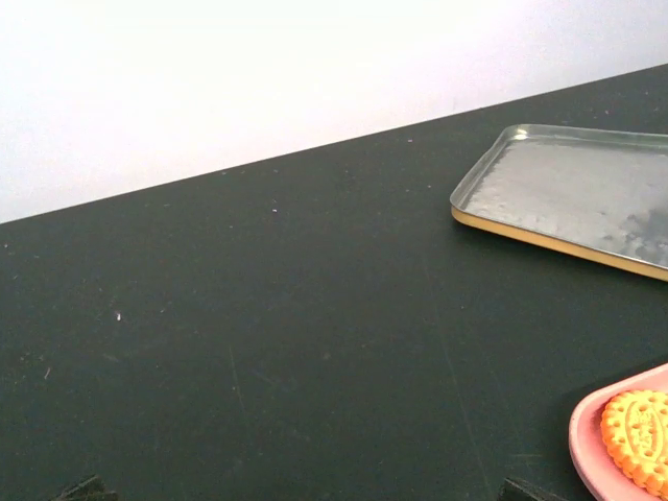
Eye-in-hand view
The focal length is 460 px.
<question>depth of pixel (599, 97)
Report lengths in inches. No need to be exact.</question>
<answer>21 inches</answer>
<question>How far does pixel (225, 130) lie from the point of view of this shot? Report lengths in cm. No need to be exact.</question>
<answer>48 centimetres</answer>
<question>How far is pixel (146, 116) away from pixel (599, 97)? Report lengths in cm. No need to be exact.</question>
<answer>50 centimetres</answer>
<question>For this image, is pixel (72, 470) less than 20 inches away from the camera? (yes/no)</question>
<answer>yes</answer>
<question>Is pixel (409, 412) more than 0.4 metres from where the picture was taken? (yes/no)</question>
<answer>no</answer>
